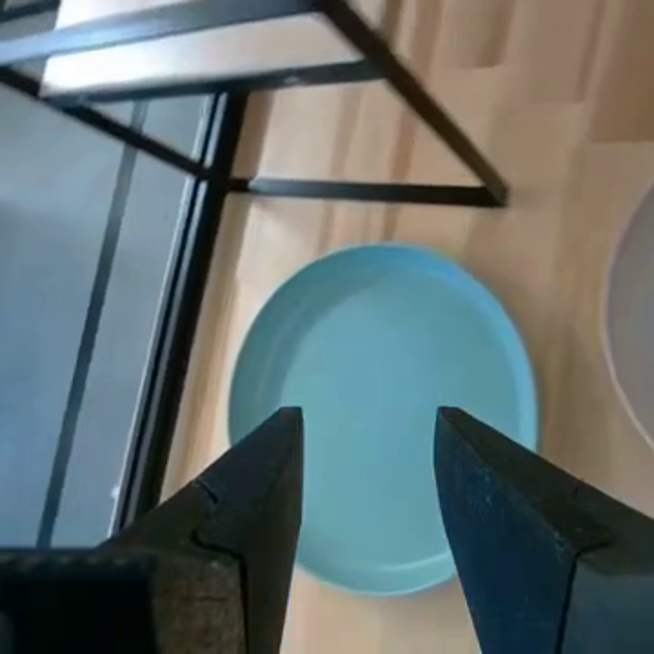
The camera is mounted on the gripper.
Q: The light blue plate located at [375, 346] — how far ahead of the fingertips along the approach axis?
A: about 0.219 m
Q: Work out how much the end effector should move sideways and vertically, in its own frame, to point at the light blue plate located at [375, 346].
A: right: 0.018 m / down: 0.068 m
